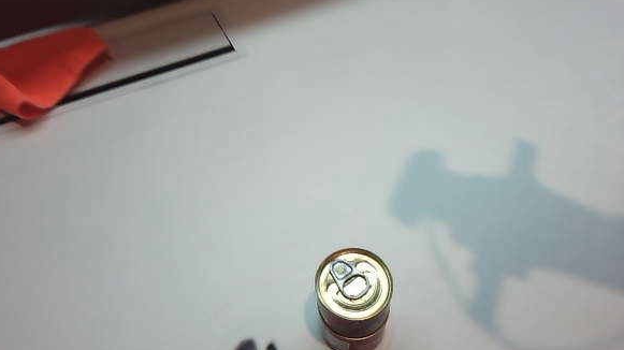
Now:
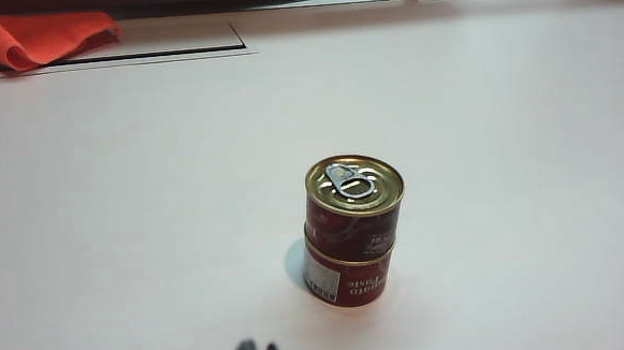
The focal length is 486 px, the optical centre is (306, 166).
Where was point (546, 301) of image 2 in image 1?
[510, 327]
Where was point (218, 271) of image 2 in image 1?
[253, 332]
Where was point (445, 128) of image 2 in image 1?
[430, 137]
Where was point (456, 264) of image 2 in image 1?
[441, 299]
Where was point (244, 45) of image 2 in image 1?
[231, 46]
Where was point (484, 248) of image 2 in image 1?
[463, 279]
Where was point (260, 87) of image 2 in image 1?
[256, 105]
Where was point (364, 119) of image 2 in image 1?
[356, 136]
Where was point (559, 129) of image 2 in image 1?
[534, 123]
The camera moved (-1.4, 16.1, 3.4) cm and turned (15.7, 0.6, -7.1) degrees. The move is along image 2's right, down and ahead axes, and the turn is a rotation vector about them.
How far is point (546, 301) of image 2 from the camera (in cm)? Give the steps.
Match in image 1: (510, 327)
Lens distortion: small
Without the rotation = (510, 327) rotated by (-15.7, -0.6, 7.1) degrees = (501, 522)
Parallax in y = 522 - 301 = 221 px
Pixels from centre = 522 - 166 = 356 px
Depth = (focal length × move down - pixels from centre × move ahead) / parallax = (486 × 16.1 - 356 × 3.4) / 221 = (7824.6 - 1210.4) / 221 = 6614.2 / 221 = 29.9 cm
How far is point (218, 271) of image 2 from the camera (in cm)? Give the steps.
Match in image 1: (253, 332)
Lens distortion: small
Without the rotation = (253, 332) rotated by (-15.7, -0.6, 7.1) degrees = (207, 491)
Parallax in y = 491 - 271 = 220 px
Pixels from centre = 491 - 166 = 325 px
Depth = (focal length × move down - pixels from centre × move ahead) / parallax = (486 × 16.1 - 325 × 3.4) / 220 = (7824.6 - 1105) / 220 = 6719.6 / 220 = 30.5 cm
